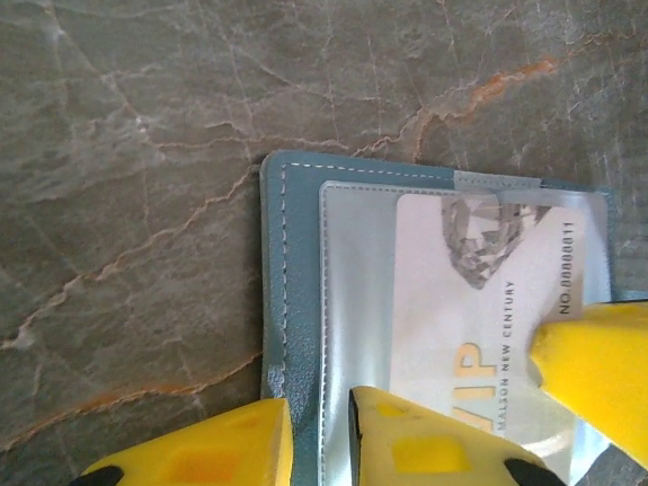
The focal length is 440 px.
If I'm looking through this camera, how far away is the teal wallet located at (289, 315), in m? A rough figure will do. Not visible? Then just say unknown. 0.09
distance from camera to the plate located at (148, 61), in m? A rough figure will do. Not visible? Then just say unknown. unknown
